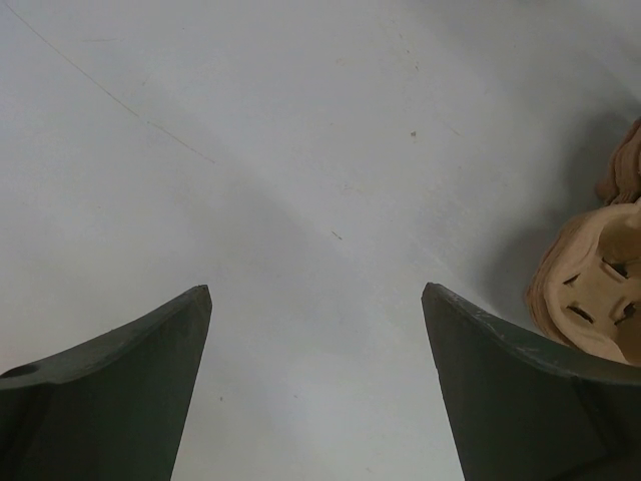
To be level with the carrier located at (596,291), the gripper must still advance 69 mm.
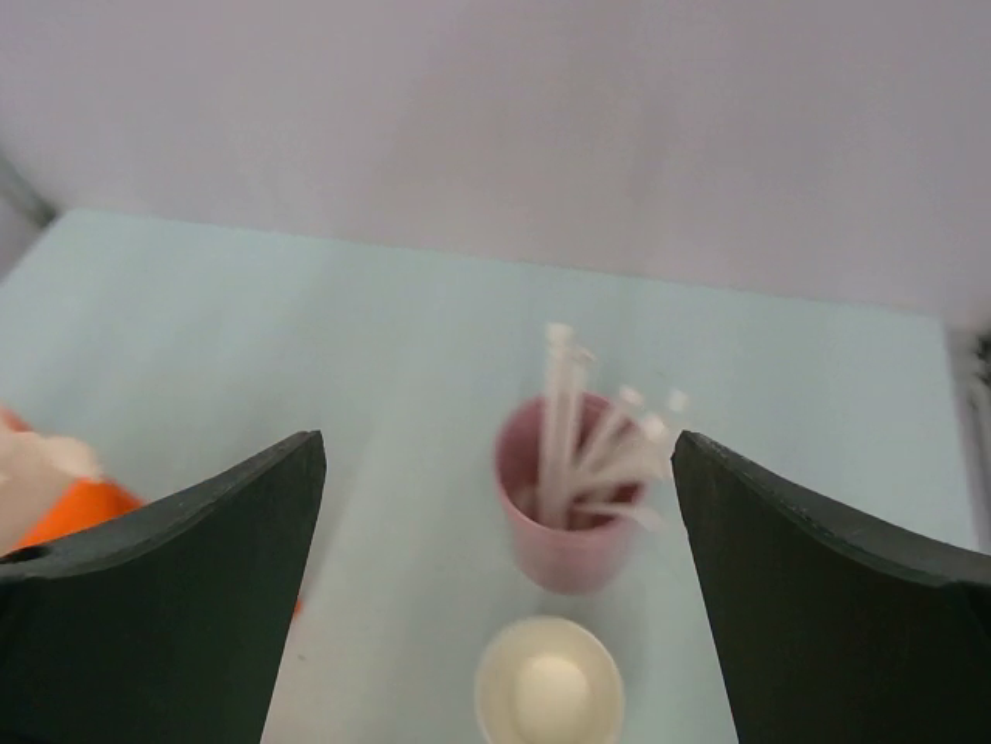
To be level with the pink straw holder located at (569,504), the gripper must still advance 129 mm.
